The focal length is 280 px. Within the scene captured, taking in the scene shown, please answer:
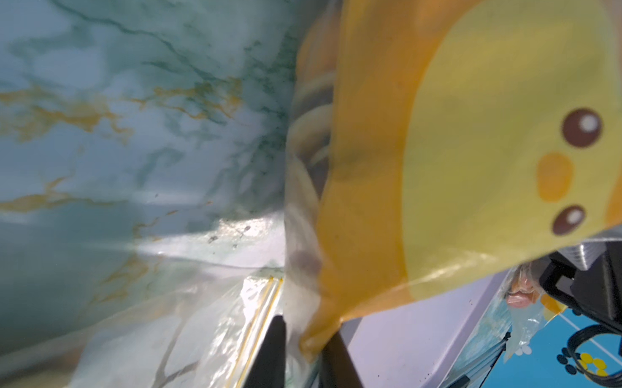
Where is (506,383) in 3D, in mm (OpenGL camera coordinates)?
(466, -425, -744)

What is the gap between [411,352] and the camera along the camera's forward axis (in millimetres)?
320

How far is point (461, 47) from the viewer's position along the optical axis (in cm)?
5.9

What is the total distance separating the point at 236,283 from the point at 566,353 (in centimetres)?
84.2

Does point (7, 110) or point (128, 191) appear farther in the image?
point (128, 191)

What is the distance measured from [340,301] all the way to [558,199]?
54 millimetres

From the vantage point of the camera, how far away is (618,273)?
156 mm

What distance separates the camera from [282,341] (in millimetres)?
83

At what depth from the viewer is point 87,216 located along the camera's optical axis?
0.08m

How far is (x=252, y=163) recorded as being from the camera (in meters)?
0.10

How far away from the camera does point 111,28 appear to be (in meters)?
0.07

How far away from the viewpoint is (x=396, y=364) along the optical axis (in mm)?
308

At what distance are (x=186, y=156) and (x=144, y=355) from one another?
0.252 ft

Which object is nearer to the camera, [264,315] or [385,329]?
[264,315]

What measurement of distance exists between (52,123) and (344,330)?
7.59 inches

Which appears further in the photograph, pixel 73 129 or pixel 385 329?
pixel 385 329

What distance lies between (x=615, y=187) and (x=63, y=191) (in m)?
0.13

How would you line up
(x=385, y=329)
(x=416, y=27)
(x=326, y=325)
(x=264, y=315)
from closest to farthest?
(x=416, y=27) → (x=326, y=325) → (x=264, y=315) → (x=385, y=329)

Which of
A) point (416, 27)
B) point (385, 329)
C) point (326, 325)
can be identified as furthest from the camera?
point (385, 329)

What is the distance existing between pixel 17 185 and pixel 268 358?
7.6 centimetres

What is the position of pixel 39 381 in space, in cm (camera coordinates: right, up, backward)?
(-8.4, -5.4, -8.8)

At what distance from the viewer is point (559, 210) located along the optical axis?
65mm

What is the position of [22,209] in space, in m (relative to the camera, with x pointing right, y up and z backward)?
(-0.075, -0.004, -0.070)
